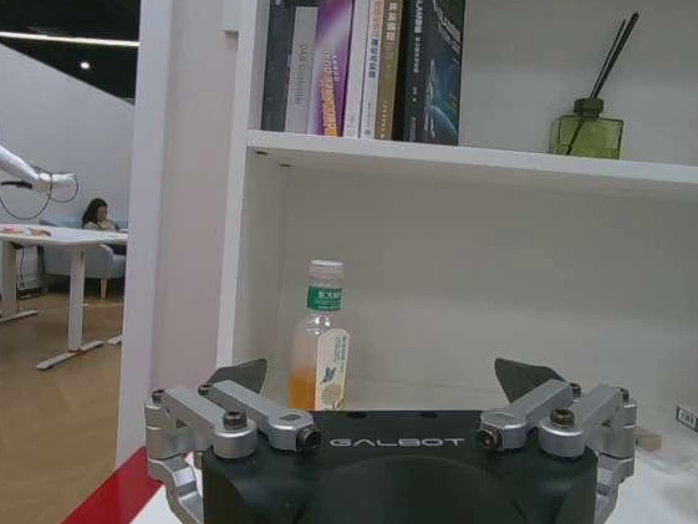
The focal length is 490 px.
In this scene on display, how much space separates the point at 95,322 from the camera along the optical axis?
147.96 inches

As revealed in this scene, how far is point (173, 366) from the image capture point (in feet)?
2.691

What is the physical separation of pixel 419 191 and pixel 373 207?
2.94 inches

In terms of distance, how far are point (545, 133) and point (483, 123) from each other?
0.095 m

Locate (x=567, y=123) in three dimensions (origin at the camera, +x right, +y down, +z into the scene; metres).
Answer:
(0.313, -0.197, 0.691)

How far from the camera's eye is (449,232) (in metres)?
0.754

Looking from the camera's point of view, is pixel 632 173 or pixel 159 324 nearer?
pixel 632 173

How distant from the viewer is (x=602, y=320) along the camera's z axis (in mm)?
749

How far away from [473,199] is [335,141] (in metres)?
0.305

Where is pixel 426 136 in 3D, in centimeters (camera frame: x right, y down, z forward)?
(9.2, -14.9, 58.1)

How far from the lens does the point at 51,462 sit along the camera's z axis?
1816 mm

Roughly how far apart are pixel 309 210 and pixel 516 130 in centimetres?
34.0

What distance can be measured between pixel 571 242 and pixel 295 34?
19.57 inches

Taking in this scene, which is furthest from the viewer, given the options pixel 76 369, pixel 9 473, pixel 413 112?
pixel 76 369

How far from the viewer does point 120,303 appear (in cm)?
445.6

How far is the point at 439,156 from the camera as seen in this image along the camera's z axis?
1.699 feet

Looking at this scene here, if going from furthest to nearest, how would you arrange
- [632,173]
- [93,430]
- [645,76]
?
[93,430] → [645,76] → [632,173]

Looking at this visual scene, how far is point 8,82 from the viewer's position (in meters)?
4.106

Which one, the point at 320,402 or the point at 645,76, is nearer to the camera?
the point at 320,402

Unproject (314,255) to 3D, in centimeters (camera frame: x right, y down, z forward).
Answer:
(-5.4, -0.9, 77.3)

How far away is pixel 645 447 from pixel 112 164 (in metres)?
5.819

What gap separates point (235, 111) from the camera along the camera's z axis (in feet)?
1.738

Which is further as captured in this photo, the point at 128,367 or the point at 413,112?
the point at 128,367
